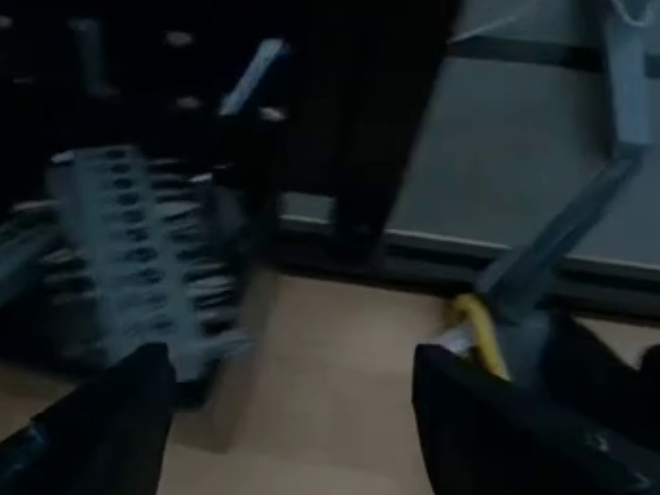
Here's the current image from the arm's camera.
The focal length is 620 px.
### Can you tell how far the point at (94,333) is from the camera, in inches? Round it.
5 in

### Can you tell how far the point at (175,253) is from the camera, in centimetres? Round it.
14 cm

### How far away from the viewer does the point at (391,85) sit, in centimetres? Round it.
21 cm

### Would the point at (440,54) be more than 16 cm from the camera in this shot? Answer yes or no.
yes

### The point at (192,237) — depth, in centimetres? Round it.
15 cm

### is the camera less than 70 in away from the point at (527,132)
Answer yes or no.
yes

